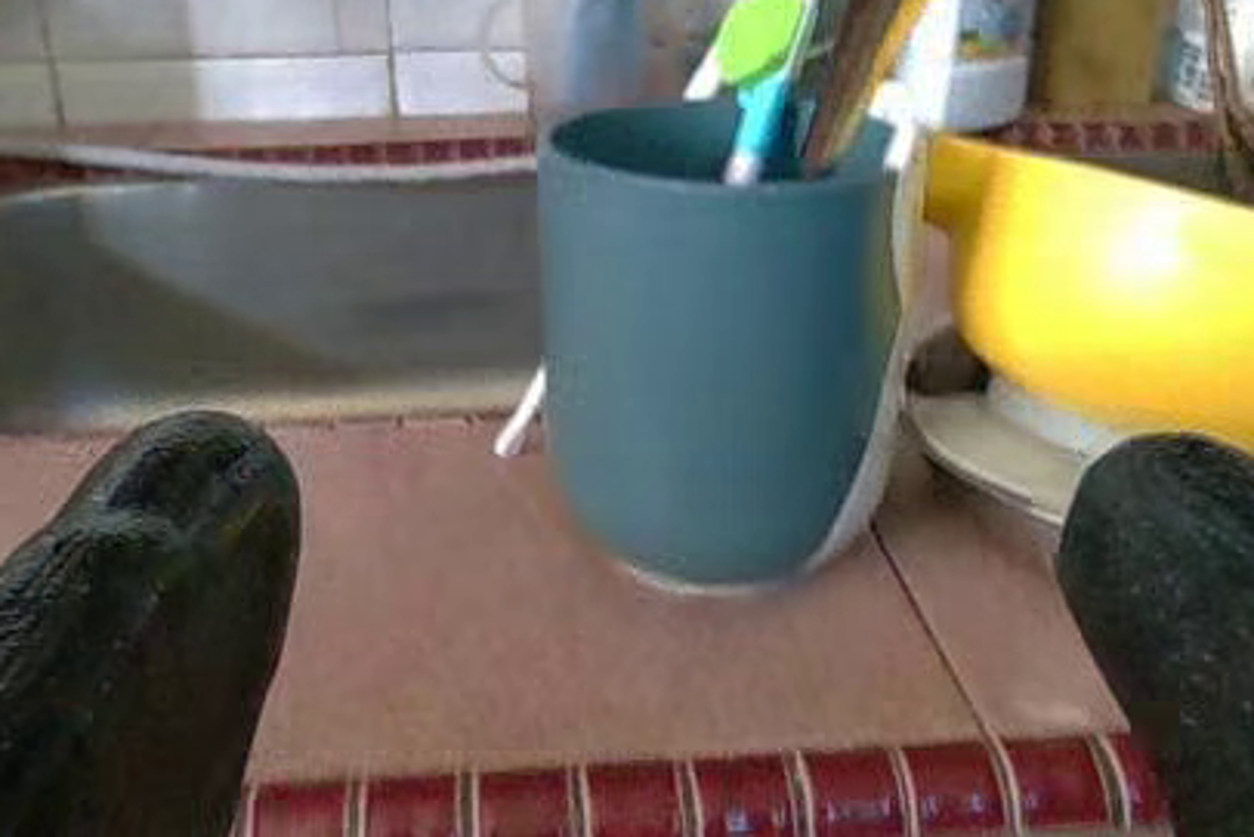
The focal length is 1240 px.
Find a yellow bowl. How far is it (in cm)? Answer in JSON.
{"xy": [1206, 298], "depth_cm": 24.0}
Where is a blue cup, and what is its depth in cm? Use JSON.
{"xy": [718, 341], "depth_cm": 24.4}
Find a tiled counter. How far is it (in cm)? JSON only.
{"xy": [433, 594], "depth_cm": 28.3}
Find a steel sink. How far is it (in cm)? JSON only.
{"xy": [94, 298], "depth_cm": 66.5}
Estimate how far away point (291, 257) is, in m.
0.67
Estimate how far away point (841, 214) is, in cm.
23.3
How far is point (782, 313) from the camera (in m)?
0.24
